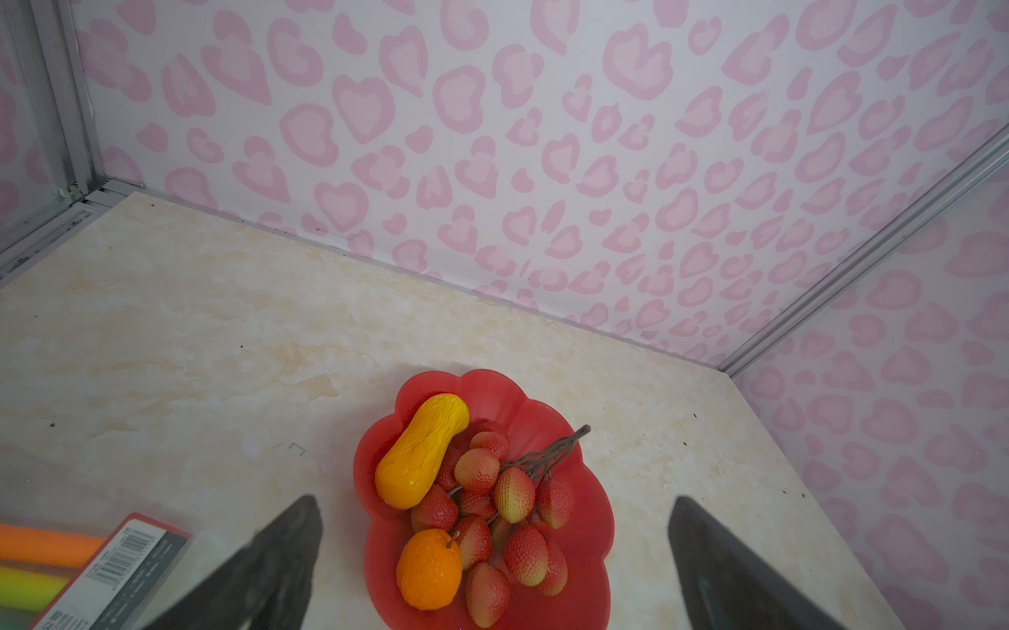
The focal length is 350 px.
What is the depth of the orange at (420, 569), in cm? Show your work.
True size ≈ 4.7 cm
Edge pixels: (396, 569), (461, 569)
Apparent size = 461 - 396 = 65 px
Distance from the camera = focal length * true size / apparent size = 350 * 4.7 / 65 = 25.3 cm
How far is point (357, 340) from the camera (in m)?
0.430
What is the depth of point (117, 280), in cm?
35.3
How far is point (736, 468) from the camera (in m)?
0.593
